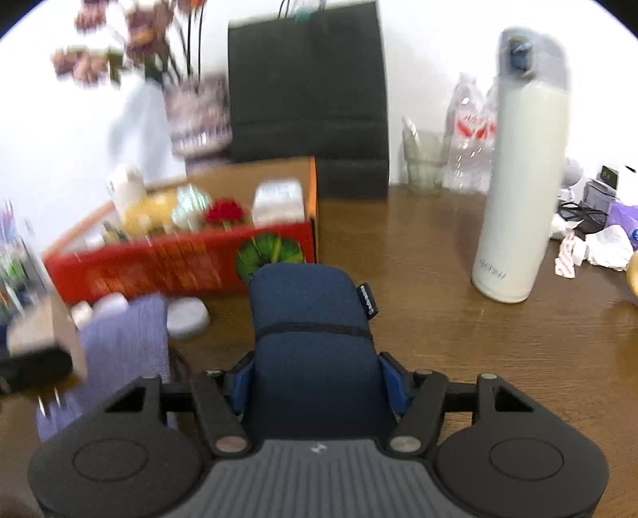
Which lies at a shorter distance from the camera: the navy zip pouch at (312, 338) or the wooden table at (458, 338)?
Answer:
The navy zip pouch.
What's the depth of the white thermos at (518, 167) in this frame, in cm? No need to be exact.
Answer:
Roughly 17 cm from the viewpoint.
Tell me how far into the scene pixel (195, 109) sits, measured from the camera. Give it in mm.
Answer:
Around 407 mm.
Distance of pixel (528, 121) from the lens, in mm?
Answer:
Somewhere near 144 mm.
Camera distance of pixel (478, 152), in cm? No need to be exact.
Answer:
Looks like 42 cm.
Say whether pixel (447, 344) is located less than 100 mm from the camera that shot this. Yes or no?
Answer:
No
